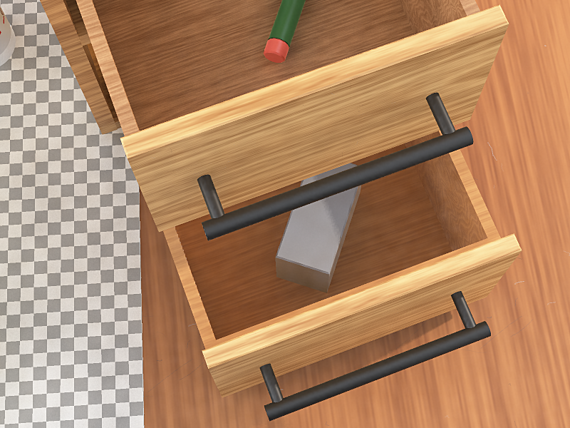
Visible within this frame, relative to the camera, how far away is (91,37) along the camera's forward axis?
0.574 meters

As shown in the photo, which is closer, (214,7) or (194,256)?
(214,7)

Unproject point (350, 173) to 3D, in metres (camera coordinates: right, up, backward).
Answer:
(0.036, 0.022, -0.585)

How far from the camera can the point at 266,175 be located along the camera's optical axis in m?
0.625

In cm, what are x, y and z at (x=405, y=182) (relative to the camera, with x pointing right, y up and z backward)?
(9.3, 2.4, -81.1)

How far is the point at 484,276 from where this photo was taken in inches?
27.47

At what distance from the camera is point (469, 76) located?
59.8 cm

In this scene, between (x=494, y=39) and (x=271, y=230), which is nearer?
(x=494, y=39)

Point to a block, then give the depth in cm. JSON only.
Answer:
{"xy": [316, 237], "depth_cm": 73.8}

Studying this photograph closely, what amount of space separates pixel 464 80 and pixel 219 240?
0.267 metres

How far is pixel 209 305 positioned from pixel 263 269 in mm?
48

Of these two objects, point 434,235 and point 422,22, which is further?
point 434,235

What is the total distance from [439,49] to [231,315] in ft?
1.013

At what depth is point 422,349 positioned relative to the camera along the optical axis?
2.304 ft

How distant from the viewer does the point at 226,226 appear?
1.894ft

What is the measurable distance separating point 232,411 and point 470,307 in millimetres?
196

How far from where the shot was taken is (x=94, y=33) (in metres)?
0.575

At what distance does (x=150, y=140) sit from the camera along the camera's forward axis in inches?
20.82
